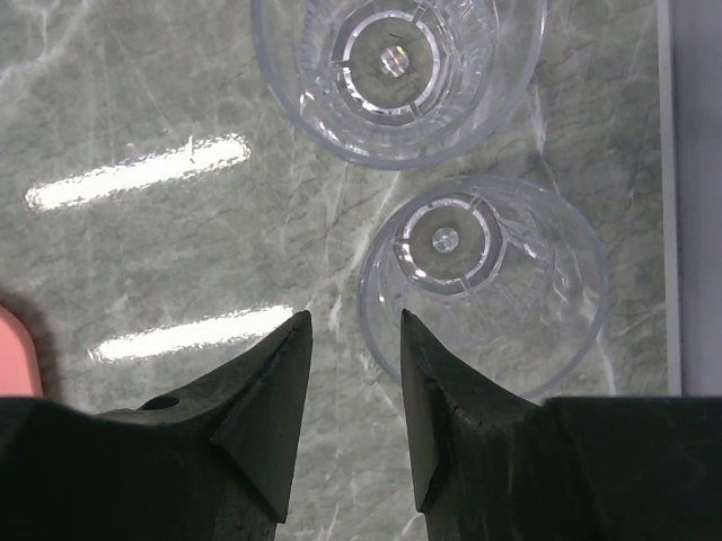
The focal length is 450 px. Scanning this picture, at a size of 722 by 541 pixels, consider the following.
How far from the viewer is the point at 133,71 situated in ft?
0.700

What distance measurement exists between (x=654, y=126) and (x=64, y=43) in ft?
0.946

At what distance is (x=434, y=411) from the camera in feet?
0.228

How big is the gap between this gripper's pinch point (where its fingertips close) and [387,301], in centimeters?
9.6

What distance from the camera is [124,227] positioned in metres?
0.236

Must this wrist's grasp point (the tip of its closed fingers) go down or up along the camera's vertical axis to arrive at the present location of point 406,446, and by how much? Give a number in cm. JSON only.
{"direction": "down", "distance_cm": 9.1}

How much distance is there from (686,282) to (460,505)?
0.250m

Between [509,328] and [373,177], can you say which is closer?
[373,177]

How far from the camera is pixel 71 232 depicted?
0.780 ft

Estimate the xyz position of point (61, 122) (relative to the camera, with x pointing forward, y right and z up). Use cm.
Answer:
(22.1, -15.6, 7.4)

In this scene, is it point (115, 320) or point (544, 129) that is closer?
point (544, 129)

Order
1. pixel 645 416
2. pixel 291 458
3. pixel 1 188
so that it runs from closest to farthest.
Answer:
pixel 645 416
pixel 291 458
pixel 1 188

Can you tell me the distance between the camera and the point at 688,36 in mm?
208

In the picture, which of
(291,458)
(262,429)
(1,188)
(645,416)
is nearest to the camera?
(645,416)

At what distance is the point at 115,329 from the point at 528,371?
0.785 feet

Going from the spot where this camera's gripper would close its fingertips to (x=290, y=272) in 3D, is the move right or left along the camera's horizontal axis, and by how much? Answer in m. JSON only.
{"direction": "left", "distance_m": 0.038}

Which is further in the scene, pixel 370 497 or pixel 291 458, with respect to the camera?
pixel 370 497

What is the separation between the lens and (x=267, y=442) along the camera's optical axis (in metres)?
0.089

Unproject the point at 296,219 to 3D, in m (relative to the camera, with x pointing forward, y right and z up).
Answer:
(0.232, -0.039, 0.026)

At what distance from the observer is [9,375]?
0.260 meters

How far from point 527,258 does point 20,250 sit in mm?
276

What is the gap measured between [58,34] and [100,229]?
9.5 cm

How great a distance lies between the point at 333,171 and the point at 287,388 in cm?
14.0

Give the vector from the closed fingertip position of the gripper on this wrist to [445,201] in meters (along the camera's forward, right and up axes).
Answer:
(0.078, 0.044, 0.053)

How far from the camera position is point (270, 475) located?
0.297 ft

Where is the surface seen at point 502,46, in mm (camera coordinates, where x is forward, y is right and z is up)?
(206, 62, 104)

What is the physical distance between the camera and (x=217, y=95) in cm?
21.5
